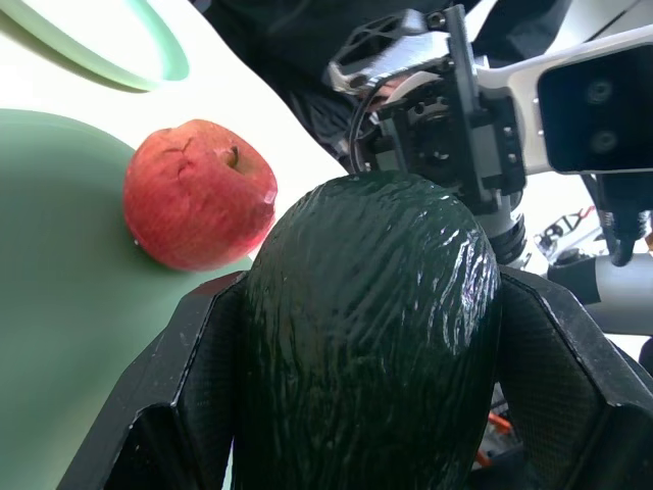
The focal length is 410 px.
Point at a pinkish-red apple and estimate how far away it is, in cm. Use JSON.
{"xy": [199, 195], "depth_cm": 18.0}
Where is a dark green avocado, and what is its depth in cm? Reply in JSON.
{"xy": [372, 327], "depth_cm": 6.6}
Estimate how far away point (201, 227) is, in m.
0.18
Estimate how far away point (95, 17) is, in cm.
31.7
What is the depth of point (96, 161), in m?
0.23
